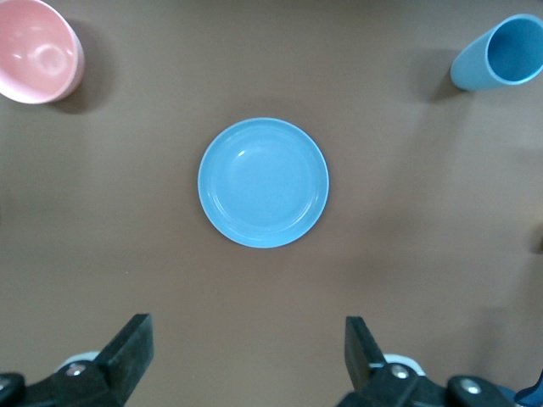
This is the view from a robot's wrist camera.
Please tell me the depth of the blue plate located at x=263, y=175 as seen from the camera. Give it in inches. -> 20.4 in
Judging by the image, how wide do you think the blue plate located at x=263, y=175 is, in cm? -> 20.1 cm
